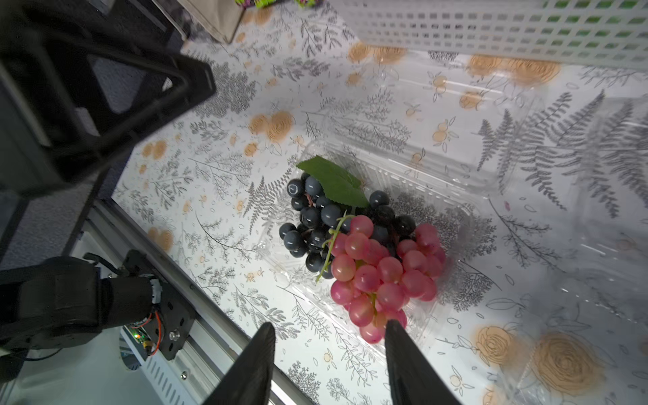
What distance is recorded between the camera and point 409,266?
6.71 inches

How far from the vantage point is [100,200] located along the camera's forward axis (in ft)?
1.637

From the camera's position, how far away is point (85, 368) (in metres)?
0.395

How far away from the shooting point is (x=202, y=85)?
12.3 cm

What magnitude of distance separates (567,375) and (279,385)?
253 millimetres

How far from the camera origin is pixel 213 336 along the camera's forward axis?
30.1cm

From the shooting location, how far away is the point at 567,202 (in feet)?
0.606

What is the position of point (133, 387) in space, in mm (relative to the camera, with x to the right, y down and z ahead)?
(-288, 255, 338)

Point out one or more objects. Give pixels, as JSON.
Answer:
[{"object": "clear container", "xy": [416, 190]}]

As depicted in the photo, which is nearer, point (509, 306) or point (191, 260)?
point (509, 306)

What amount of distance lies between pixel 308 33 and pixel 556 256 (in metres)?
0.388

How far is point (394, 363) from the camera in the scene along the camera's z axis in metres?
0.071

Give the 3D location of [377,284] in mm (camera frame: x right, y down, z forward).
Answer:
(37, 54, 163)

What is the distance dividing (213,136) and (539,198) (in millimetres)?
435

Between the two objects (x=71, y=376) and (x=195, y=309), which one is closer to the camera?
(x=195, y=309)

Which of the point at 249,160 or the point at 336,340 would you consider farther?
the point at 249,160

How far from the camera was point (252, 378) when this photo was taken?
7.0 cm

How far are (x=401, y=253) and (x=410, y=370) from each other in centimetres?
13.2
